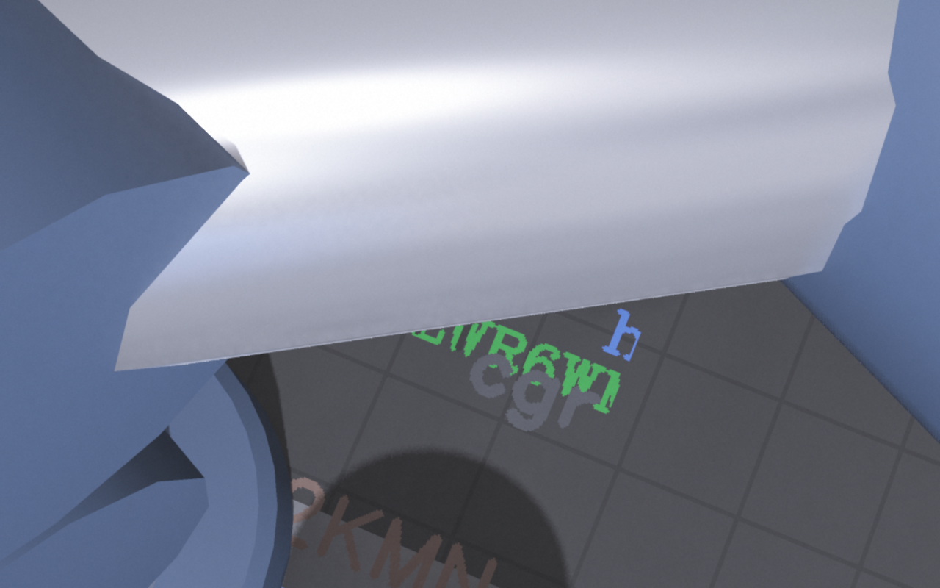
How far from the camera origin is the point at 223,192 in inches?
6.44

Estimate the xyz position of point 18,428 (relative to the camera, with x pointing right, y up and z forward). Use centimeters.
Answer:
(-5.3, -1.6, 17.5)

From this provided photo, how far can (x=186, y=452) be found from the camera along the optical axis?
371 millimetres

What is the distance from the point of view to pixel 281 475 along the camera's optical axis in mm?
384

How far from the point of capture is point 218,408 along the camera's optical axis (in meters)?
0.37

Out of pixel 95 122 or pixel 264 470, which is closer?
pixel 95 122

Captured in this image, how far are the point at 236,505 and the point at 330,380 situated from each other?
0.06 m

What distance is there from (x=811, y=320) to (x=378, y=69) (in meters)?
0.27

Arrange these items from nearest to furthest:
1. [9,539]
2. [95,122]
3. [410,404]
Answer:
1. [95,122]
2. [9,539]
3. [410,404]

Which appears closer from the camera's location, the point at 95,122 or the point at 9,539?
the point at 95,122

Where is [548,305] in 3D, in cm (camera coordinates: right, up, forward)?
(1.0, -0.2, 19.4)

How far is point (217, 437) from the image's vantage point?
37.2cm

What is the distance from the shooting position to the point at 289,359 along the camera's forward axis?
412 millimetres

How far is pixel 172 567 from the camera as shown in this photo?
36.4cm

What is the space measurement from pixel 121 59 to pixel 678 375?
0.27 m

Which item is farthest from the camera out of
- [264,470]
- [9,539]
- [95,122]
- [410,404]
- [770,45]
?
[410,404]

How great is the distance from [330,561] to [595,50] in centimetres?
25.2

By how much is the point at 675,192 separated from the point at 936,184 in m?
0.03

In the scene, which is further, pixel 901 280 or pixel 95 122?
pixel 901 280

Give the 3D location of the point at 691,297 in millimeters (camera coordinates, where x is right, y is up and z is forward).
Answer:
(62, -1, 413)

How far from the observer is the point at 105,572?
255 mm

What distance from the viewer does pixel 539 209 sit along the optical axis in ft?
0.58

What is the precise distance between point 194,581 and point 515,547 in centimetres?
8.7
